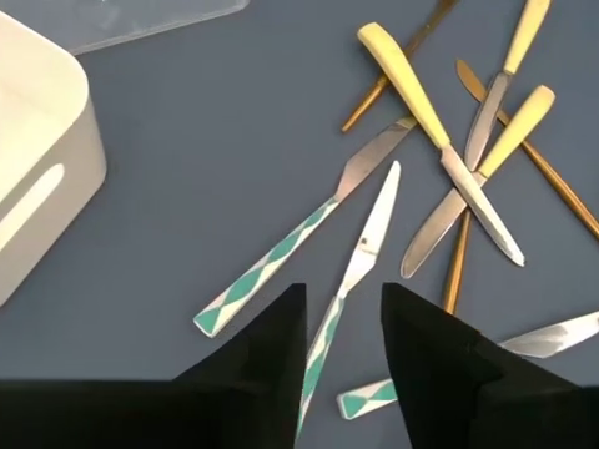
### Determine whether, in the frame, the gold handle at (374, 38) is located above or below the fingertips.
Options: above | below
above

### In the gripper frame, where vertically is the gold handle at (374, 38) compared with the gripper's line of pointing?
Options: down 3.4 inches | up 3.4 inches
up 3.4 inches

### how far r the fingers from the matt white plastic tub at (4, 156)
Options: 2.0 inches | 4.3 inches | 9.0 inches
9.0 inches

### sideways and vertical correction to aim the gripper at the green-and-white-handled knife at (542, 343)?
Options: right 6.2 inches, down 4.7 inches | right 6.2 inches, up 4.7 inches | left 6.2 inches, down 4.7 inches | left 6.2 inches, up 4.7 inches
right 6.2 inches, down 4.7 inches

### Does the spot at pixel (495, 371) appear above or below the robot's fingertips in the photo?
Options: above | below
below

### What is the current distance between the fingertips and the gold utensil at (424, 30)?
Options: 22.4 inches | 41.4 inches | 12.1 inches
12.1 inches

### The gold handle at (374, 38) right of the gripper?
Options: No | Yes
Yes

